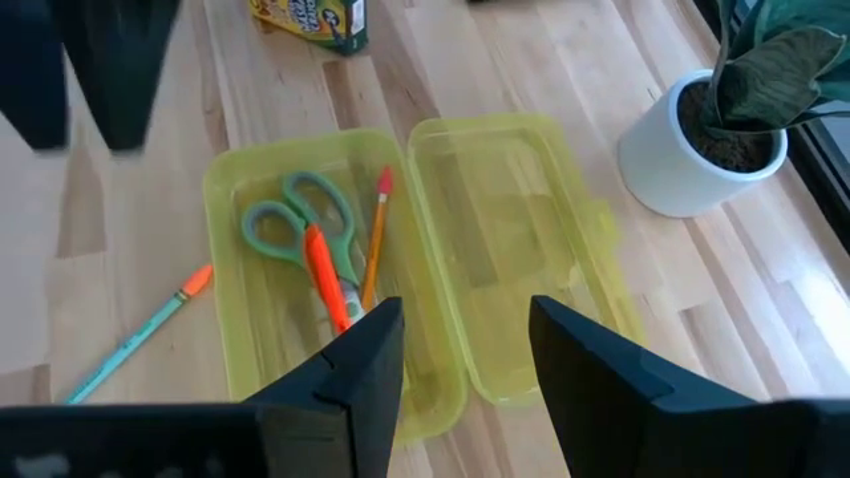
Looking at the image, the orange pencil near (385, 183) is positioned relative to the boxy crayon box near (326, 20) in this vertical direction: down.
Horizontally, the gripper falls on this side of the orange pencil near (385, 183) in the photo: right
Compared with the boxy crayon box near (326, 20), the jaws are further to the right in the image.
